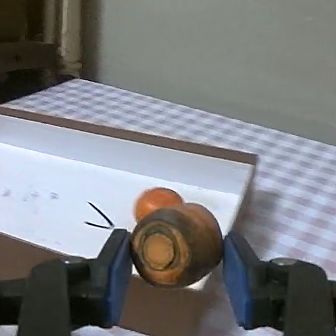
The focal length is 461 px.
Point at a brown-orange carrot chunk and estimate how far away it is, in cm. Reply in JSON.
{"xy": [175, 252], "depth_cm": 12.9}
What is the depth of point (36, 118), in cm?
49.9
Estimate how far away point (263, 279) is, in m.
0.102
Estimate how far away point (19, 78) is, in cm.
77.6
